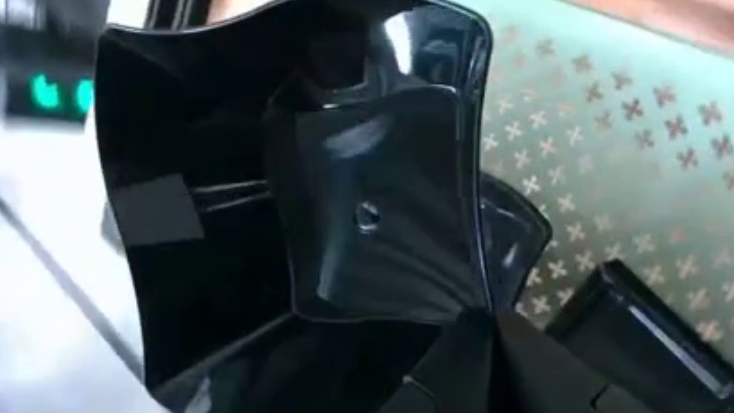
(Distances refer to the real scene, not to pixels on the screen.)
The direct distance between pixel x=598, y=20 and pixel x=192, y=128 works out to 0.14 metres.
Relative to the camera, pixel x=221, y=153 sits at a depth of 0.15 metres.
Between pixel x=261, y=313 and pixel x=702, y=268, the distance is 0.14 metres.
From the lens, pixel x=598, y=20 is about 0.20 metres away.
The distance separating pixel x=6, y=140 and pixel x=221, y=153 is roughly 3.42 metres.
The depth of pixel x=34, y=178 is 2.91 metres.
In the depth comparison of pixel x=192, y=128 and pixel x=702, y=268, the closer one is pixel x=192, y=128.
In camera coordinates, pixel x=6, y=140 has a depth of 3.10 metres.
